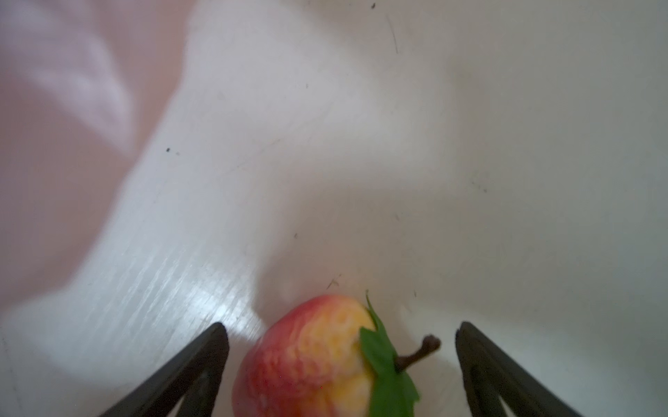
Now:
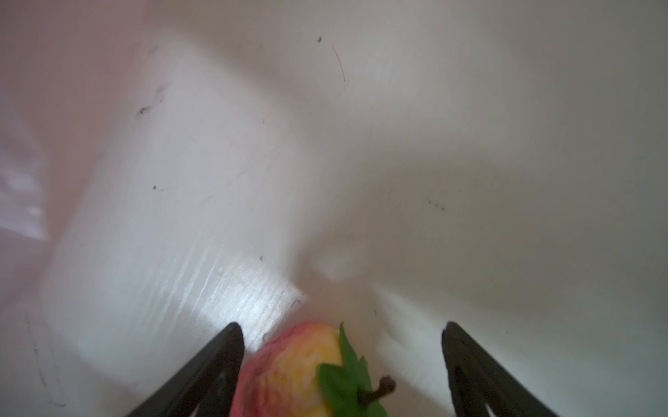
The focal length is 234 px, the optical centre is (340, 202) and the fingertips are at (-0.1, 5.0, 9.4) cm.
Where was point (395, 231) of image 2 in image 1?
[437, 210]
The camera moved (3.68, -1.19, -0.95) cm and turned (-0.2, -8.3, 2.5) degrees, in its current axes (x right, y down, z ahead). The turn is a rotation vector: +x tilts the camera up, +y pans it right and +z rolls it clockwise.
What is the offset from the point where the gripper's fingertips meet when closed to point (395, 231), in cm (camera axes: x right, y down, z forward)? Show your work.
Same point in image 1: (437, 210)
Lens distortion: small
With the camera's turn undone = (437, 210) rotated by (0.2, 8.3, -2.5) degrees = (480, 204)
Parallax in x = 480 - 395 = 85 px
Pixels from centre = 480 - 340 = 140 px
Depth = (focal length · move right - pixels from centre · move ahead) / parallax = (234 · 3.68 - 140 · (-0.95)) / 85 = (861.12 - (-133)) / 85 = 994.12 / 85 = 11.7 cm
Right of the camera ≈ 2.7 cm
Down from the camera ≈ 1.3 cm
From the fingertips = (right, down, depth) - fingertips = (2.7, 1.3, 11.7) - (-0.1, 5.0, 9.4) = (2.8, -3.7, 2.3) cm
Between the fingers? no
